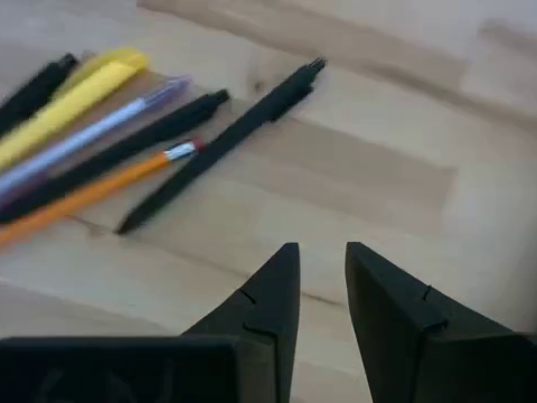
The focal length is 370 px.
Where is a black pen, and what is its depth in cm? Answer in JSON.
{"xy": [293, 90], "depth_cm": 19.7}
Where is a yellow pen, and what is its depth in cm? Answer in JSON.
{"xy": [107, 73], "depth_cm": 18.7}
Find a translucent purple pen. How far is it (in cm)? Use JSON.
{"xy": [20, 179], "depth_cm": 19.1}
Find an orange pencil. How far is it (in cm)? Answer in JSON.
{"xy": [97, 190], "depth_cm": 19.6}
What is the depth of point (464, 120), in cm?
21.1
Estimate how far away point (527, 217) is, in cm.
22.1
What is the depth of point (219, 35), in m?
0.20
